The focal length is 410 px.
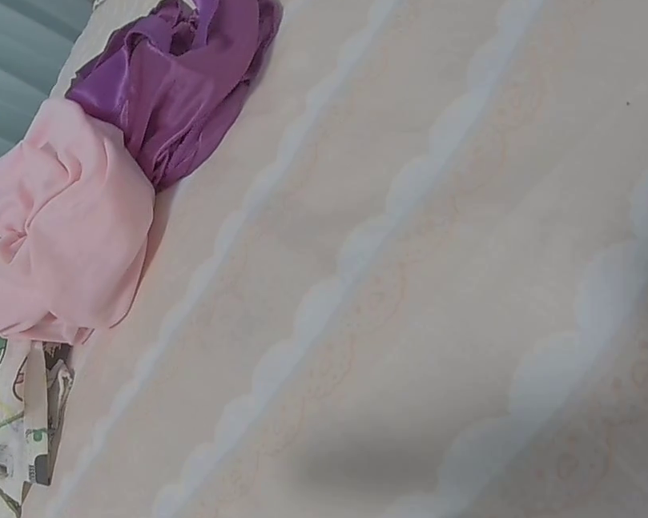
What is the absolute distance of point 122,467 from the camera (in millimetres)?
187

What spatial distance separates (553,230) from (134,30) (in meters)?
0.24

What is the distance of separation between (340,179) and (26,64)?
1496 mm

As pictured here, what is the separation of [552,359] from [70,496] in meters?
0.28

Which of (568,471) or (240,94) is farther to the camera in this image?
(240,94)

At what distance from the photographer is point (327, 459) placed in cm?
13.1

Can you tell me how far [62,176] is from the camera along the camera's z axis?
240 mm

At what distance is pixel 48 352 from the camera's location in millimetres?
269

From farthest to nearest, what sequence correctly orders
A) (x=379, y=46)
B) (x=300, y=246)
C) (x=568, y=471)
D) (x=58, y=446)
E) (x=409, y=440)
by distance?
(x=58, y=446)
(x=379, y=46)
(x=300, y=246)
(x=409, y=440)
(x=568, y=471)

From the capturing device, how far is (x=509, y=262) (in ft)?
0.42

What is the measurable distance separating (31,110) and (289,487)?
156.4cm

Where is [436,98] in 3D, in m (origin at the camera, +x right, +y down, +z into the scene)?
(0.046, -0.064, 0.172)

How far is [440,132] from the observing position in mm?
164

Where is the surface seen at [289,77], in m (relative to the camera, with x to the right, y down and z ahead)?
(-0.015, -0.104, 0.240)

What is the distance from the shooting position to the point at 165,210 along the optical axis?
26.5 centimetres

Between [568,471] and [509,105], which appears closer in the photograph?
[568,471]

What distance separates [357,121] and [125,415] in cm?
19.5

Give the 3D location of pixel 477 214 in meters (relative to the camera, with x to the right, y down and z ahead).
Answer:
(0.050, -0.015, 0.141)

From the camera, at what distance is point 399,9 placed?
207 mm

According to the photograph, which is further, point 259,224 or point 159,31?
point 159,31

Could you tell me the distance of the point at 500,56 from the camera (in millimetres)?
162

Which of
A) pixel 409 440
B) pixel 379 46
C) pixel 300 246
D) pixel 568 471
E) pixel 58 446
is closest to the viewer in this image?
pixel 568 471

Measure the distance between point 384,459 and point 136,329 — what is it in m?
0.17
